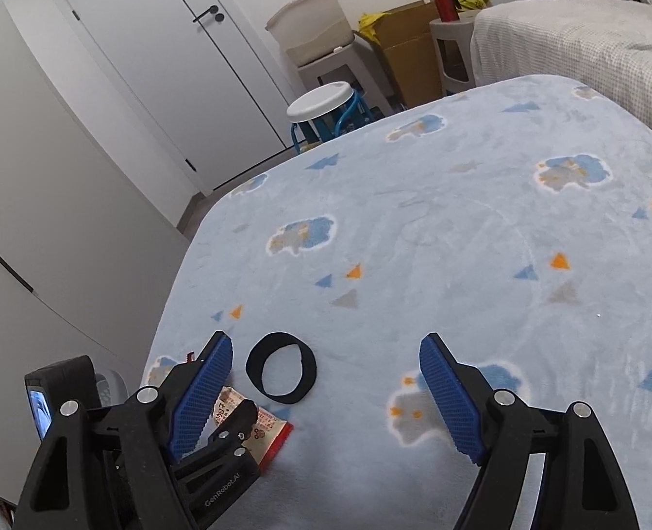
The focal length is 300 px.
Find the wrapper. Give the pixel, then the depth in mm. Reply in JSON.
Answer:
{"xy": [268, 429], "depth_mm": 192}

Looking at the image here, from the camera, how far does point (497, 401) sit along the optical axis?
68 mm

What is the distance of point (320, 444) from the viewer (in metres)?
0.177

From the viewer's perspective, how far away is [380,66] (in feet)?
4.193

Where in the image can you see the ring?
[283, 375]

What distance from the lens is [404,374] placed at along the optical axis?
18.4cm

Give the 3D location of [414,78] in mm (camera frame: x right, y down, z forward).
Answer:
(402, -840, 1115)

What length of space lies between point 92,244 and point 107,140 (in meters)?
1.087

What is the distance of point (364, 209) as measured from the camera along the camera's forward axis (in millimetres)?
310

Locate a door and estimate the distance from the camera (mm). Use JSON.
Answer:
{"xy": [157, 55], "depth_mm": 1214}

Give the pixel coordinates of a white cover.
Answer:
[593,45]

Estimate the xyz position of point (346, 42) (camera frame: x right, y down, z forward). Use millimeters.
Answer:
(90, -984, 1056)

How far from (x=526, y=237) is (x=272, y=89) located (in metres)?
1.666

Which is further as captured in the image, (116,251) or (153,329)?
(153,329)

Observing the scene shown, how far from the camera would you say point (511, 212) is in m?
0.215

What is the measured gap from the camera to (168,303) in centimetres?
39.0

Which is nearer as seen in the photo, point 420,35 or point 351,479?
point 351,479

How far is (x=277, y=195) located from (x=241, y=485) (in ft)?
1.231

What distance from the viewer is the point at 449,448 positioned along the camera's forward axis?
13.8cm

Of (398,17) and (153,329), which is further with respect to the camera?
(398,17)

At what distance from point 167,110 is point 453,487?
2.054m
